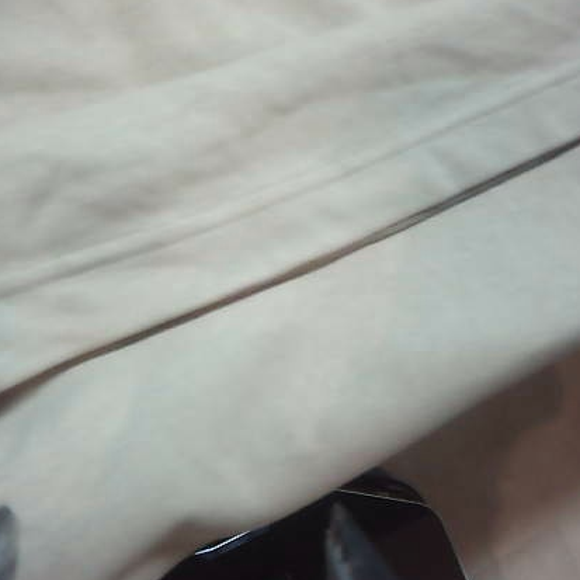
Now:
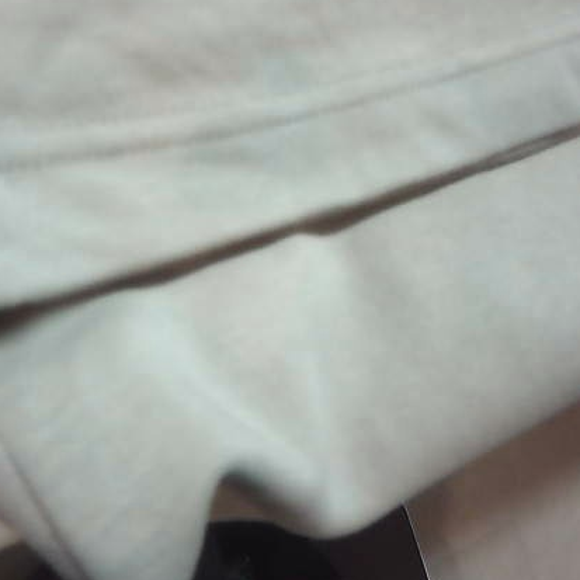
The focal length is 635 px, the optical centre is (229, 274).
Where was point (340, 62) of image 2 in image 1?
[249, 180]
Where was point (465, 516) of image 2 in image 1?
[505, 523]
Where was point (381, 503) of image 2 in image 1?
[289, 496]
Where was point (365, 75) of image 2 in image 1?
[269, 186]
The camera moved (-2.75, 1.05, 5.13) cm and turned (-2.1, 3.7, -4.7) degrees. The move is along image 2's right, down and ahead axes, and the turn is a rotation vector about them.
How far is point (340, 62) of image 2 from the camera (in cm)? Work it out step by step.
In image 1: (249, 180)
Lens distortion: small
Corrected for the turn = (249, 180) rotated by (2.1, -3.7, 4.7) degrees = (217, 156)
Shift in x = 217 - 340 = -123 px
Pixels from centre = 217 - 229 = -12 px
Depth = (focal length · move right - pixels from centre · move ahead) / shift = (635 · (-2.75) - (-12) · 5.13) / (-123) = (-1746.25 - (-61.56)) / (-123) = -1684.69 / (-123) = 13.7 cm
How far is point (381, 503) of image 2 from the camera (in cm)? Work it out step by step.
In image 1: (289, 496)
Lens distortion: small
Corrected for the turn = (289, 496) rotated by (2.1, -3.7, 4.7) degrees = (230, 472)
Shift in x = 230 - 381 = -151 px
Pixels from centre = 230 - 229 = 1 px
Depth = (focal length · move right - pixels from centre · move ahead) / shift = (635 · (-2.75) - 1 · 5.13) / (-151) = (-1746.25 - 5.13) / (-151) = -1751.38 / (-151) = 11.6 cm
